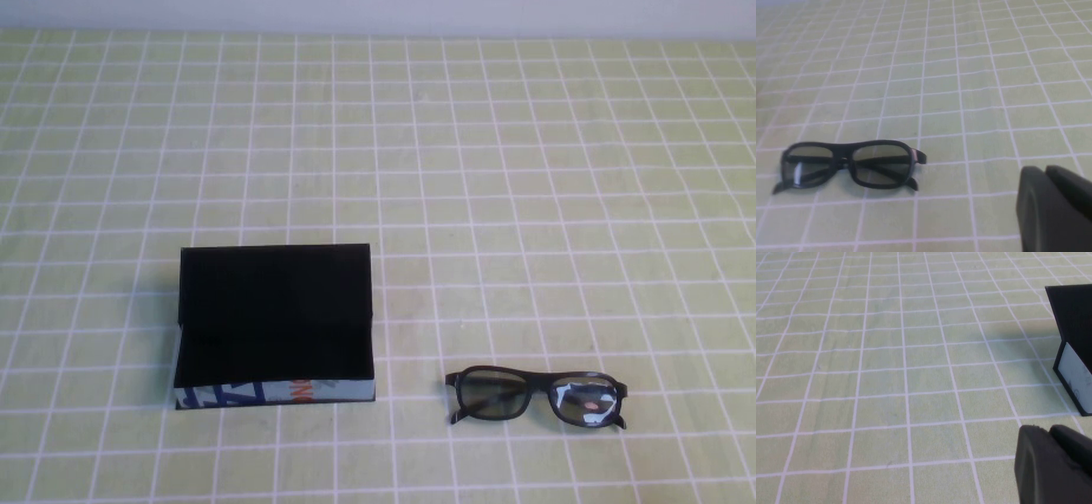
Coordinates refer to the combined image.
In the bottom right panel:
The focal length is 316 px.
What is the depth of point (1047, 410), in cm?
29.9
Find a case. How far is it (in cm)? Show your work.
Position in the image: (1075, 331)
Edges: (1068, 285), (1068, 393)
Size in the image = 393 - 285 = 108 px
Actual size ≈ 10.7 cm
Depth = focal length × actual size / size in the image = 316 × 10.7 / 108 = 31.3 cm
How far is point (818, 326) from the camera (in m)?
0.42
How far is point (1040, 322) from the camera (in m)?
0.41
